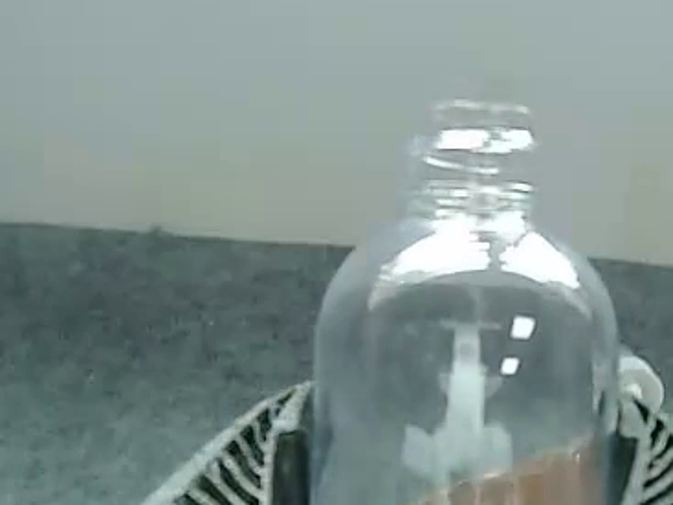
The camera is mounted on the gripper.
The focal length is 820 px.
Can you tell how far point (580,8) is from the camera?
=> 34.4 centimeters
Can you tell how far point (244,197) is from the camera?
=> 39.9 centimeters
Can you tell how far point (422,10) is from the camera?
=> 34.5 centimeters
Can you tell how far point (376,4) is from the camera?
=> 34.4 centimeters
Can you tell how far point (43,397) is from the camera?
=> 31.8 centimeters
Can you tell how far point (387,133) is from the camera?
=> 37.9 centimeters
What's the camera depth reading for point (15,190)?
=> 39.7 centimeters
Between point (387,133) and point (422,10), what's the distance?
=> 5.9 centimeters
